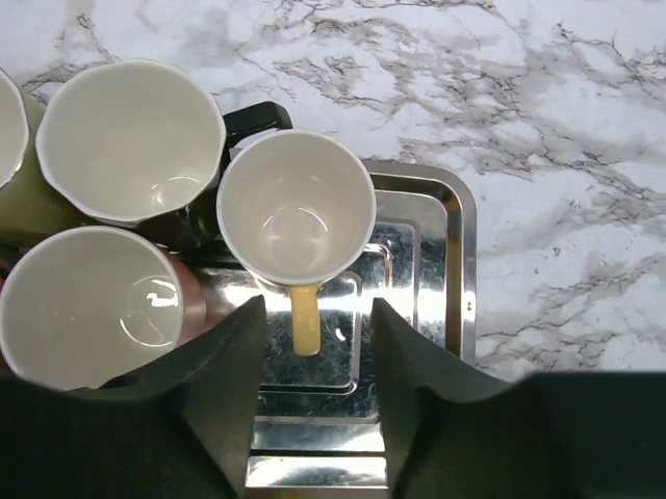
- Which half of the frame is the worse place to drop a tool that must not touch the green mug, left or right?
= left
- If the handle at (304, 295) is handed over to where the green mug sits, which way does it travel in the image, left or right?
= left
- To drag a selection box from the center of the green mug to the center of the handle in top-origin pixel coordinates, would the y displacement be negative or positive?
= positive
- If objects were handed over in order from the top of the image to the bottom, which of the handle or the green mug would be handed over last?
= the handle
